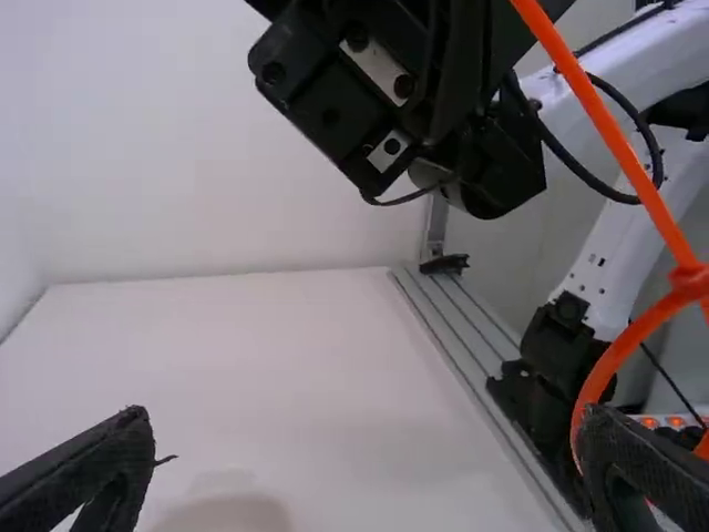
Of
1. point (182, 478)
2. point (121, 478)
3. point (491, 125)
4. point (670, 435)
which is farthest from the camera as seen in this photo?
point (670, 435)

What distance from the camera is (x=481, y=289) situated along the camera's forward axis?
1133 mm

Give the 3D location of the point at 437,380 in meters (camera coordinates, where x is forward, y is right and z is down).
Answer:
(0.635, 0.107, 0.162)

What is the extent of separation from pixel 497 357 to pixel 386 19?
0.583m

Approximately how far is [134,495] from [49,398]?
0.614 meters

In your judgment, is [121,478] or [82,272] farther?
[82,272]

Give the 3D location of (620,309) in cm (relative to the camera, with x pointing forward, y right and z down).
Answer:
(40.6, 24.3, 3.7)

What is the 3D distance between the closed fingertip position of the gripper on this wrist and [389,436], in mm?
473

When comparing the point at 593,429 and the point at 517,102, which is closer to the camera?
the point at 593,429

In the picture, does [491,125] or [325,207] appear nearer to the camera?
[491,125]

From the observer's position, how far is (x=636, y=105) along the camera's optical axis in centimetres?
31.0

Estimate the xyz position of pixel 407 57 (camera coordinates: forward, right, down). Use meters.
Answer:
(0.134, 0.013, -0.066)

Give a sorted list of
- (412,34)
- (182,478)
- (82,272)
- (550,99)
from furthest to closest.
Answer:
1. (82,272)
2. (182,478)
3. (550,99)
4. (412,34)

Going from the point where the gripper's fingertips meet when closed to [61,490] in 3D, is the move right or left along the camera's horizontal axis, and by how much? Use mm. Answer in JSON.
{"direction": "left", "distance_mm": 48}

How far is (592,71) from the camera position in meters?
0.292

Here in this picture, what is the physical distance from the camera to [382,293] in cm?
87.7

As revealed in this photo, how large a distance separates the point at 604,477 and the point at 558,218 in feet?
3.667

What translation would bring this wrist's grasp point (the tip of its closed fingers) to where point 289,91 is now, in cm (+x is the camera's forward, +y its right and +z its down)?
(5.0, -2.5, -9.4)

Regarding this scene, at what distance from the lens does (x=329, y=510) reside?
0.440 meters

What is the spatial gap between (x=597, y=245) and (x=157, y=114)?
72.6cm

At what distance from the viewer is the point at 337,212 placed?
91.7cm

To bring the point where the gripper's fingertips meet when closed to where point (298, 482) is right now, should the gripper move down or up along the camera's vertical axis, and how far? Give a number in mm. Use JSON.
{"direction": "down", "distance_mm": 197}

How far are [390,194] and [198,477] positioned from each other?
2.133 feet

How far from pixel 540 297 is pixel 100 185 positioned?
1.077 m

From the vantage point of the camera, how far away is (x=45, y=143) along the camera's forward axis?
2.410 feet

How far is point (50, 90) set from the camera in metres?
0.704

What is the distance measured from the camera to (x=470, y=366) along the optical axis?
0.634 metres
